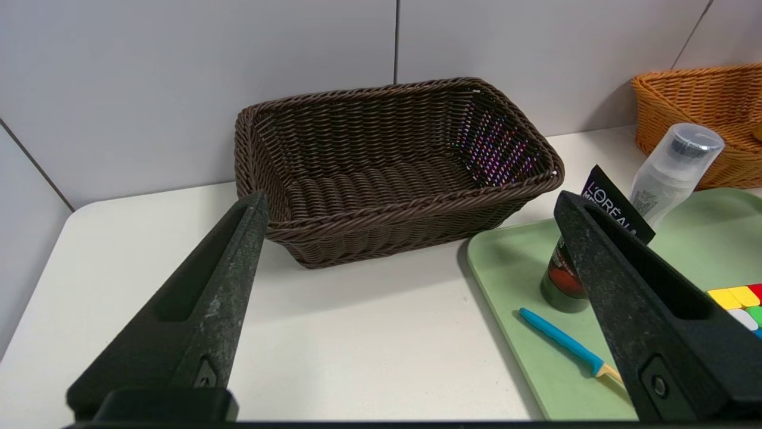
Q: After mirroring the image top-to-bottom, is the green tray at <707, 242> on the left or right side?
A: right
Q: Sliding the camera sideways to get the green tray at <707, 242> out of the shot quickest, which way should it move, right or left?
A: left
